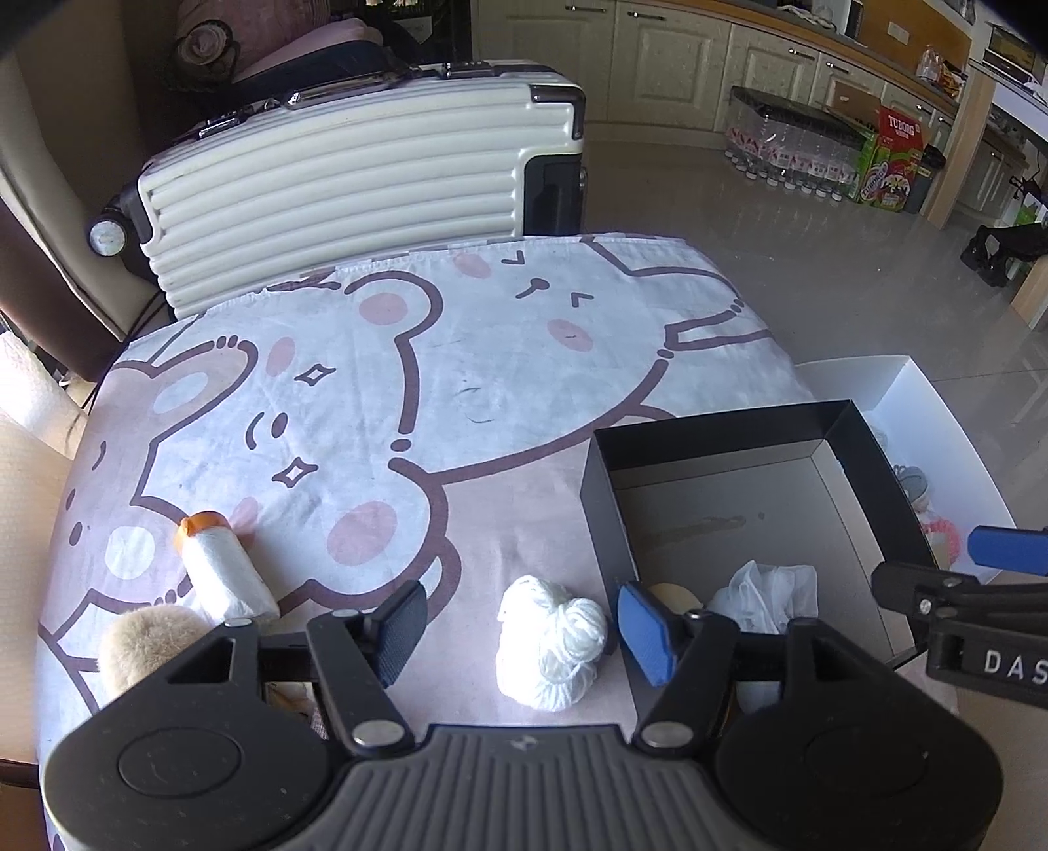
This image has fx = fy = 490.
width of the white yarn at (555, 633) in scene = 5.1 cm
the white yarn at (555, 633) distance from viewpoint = 22.9 cm
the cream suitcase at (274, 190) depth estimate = 36.9 cm
